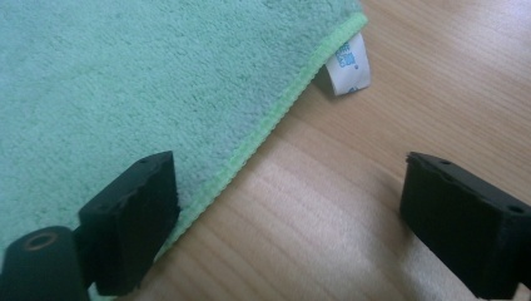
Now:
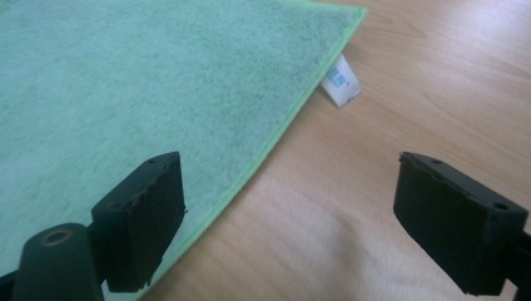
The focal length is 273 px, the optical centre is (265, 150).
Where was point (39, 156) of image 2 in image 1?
[46, 107]
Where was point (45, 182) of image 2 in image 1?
[54, 140]
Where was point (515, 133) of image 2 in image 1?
out of view
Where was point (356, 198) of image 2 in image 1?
hidden
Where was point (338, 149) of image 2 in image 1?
[431, 117]
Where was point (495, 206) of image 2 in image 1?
on the gripper
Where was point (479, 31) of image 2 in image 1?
out of view
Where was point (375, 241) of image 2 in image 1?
hidden
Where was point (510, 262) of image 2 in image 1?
on the gripper
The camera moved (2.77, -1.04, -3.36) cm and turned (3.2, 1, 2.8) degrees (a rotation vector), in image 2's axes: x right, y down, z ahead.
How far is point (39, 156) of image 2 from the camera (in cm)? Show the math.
Match in image 1: (46, 107)
Lens distortion: small
Corrected for the turn = (46, 107) rotated by (-3.2, -1, -2.8) degrees = (38, 133)
Parallax in y = 133 - 156 = -23 px
Pixels from centre = 133 - 150 = -17 px
Depth = (focal length * move down - pixels from centre * move ahead) / parallax = (273 * (-1.04) - (-17) * (-3.36)) / (-23) = (-283.92 - 57.12) / (-23) = -341.04 / (-23) = 14.8 cm
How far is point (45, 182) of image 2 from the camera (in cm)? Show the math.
Match in image 1: (54, 140)
Lens distortion: small
Corrected for the turn = (54, 140) rotated by (-3.2, -1, -2.8) degrees = (46, 166)
Parallax in y = 166 - 182 = -16 px
Pixels from centre = 166 - 150 = 16 px
Depth = (focal length * move down - pixels from centre * move ahead) / parallax = (273 * (-1.04) - 16 * (-3.36)) / (-16) = (-283.92 - (-53.76)) / (-16) = -230.16 / (-16) = 14.4 cm
